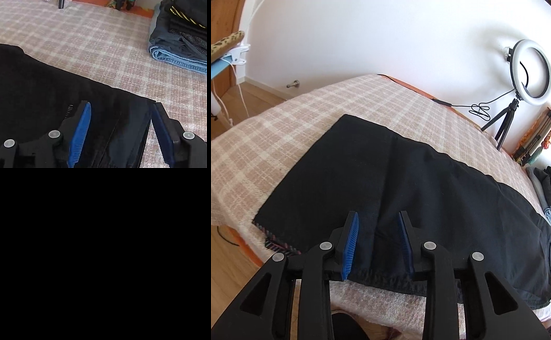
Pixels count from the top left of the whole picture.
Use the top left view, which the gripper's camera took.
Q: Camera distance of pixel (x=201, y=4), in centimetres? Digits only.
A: 28.3
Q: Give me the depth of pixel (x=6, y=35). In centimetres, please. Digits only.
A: 34.6
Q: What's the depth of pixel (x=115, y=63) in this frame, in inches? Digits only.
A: 12.2
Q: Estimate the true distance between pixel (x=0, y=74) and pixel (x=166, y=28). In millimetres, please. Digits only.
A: 342
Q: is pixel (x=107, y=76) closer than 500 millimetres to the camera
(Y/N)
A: Y.
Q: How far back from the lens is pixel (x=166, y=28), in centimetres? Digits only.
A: 28.7
